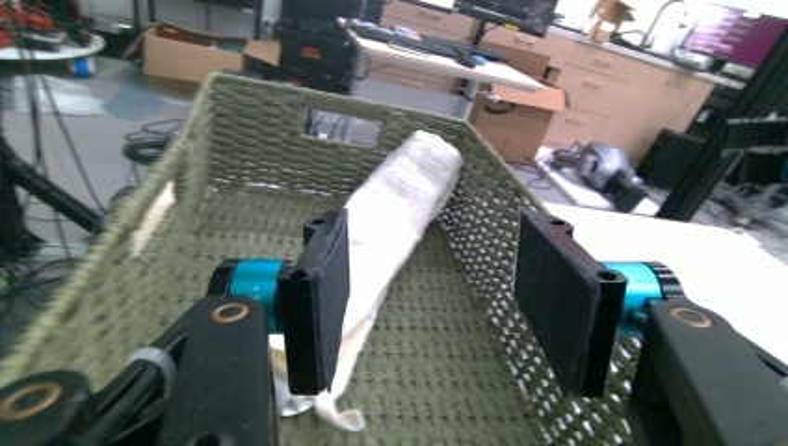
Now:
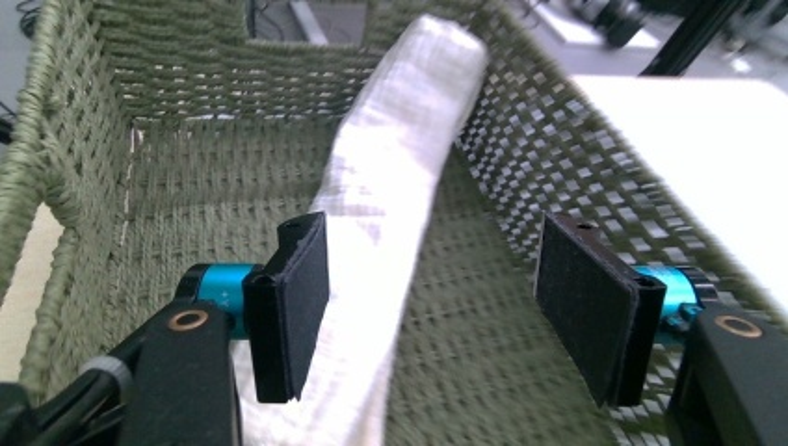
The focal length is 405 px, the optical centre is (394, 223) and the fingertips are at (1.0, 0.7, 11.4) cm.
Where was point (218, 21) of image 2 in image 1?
[285, 120]
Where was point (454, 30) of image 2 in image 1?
[438, 139]
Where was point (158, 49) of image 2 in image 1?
[244, 133]
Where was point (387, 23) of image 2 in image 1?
[394, 134]
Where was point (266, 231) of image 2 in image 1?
[288, 254]
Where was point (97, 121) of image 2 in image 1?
[197, 166]
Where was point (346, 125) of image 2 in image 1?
[357, 193]
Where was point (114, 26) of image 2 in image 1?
[222, 116]
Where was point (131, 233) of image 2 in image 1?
[195, 241]
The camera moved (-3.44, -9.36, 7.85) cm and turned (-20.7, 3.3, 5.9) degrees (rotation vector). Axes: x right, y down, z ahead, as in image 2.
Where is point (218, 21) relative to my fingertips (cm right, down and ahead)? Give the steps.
Match in image 1: (285, 120)
Lens distortion: small
Without the rotation = (285, 120) rotated by (20.7, -3.3, -5.9) degrees = (217, -47)
Shift in y = -47 - 21 = -68 px
Pixels from centre = -47 - 223 = -270 px
Depth = (focal length · move down - pixels from centre · move ahead) / shift = (405 · (-9.36) - (-270) · 7.85) / (-68) = (-3790.8 - (-2119.5)) / (-68) = -1671.3 / (-68) = 24.6 cm
Right of the camera ≈ -10.8 cm
Down from the camera ≈ -12.4 cm
Offset = (right, down, depth) - fingertips = (-10.8, -12.4, 24.6) - (1.0, 0.7, 11.4) = (-11.8, -13.1, 13.2) cm
Between the fingers? no
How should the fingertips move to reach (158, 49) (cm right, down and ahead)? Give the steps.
Match in image 1: (244, 133)
Lens distortion: small
Without the rotation = (244, 133) rotated by (20.7, -3.3, -5.9) degrees = (171, -25)
Shift in y = -25 - 49 = -74 px
Pixels from centre = -25 - 223 = -248 px
Depth = (focal length · move down - pixels from centre · move ahead) / shift = (405 · (-9.36) - (-248) · 7.85) / (-74) = (-3790.8 - (-1946.8)) / (-74) = -1844 / (-74) = 24.9 cm
Right of the camera = (x - centre x) · depth / focal length = (158 - 394) · 24.9 / 405 = -14.5 cm
Down from the camera = (y - centre y) · depth / focal length = (49 - 223) · 24.9 / 405 = -10.7 cm
Offset = (right, down, depth) - fingertips = (-14.5, -10.7, 24.9) - (1.0, 0.7, 11.4) = (-15.5, -11.4, 13.5) cm
Between the fingers? no
